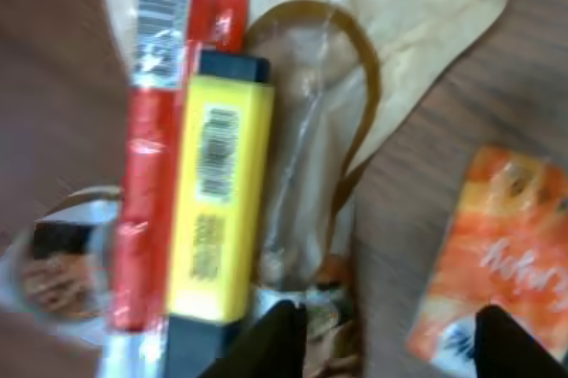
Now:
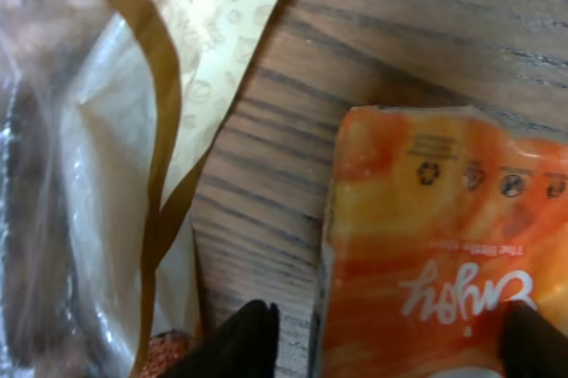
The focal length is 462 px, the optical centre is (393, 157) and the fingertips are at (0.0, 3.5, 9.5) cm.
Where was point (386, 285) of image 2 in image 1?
[475, 244]
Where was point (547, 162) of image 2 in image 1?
out of view
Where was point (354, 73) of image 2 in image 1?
[477, 119]
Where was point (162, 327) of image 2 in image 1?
[334, 251]
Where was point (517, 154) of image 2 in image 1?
out of view
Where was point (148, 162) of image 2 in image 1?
[345, 151]
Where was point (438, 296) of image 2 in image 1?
[502, 259]
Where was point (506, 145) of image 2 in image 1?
[566, 183]
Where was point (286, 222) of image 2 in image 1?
[414, 205]
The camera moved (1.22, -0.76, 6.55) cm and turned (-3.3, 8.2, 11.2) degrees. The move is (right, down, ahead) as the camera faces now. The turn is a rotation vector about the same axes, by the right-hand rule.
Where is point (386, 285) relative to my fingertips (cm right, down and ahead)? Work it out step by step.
Match in image 1: (475, 244)
Lens distortion: small
Without the rotation = (475, 244) rotated by (3.3, -8.2, -11.2) degrees = (420, 205)
Disparity in y = 205 - 285 = -80 px
Pixels from centre = 205 - 157 = 48 px
Depth = (focal length * move down - pixels from centre * move ahead) / disparity = (462 * (-0.76) - 48 * 6.55) / (-80) = (-351.12 - 314.4) / (-80) = -665.52 / (-80) = 8.3 cm
Right of the camera = (x - centre x) * depth / focal length = (386 - 393) * 8.3 / 462 = -0.1 cm
Down from the camera = (y - centre y) * depth / focal length = (285 - 157) * 8.3 / 462 = 2.3 cm
From the fingertips = (right, down, depth) - fingertips = (-0.1, 2.3, 8.3) - (0.0, 3.5, 9.5) = (-0.1, -1.2, -1.2) cm
Between the fingers? maybe
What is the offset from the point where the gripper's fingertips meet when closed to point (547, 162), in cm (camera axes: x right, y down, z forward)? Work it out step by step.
Match in image 1: out of view, so can't triangulate
Estimated depth: about 8.2 cm
Right of the camera = (x - centre x) * depth / focal length = (547 - 393) * 8.2 / 462 = 2.7 cm
Down from the camera = (y - centre y) * depth / focal length = (162 - 157) * 8.2 / 462 = 0.1 cm
From the fingertips = (right, down, depth) - fingertips = (2.7, 0.1, 8.2) - (0.0, 3.5, 9.5) = (2.7, -3.4, -1.3) cm
Between the fingers? no
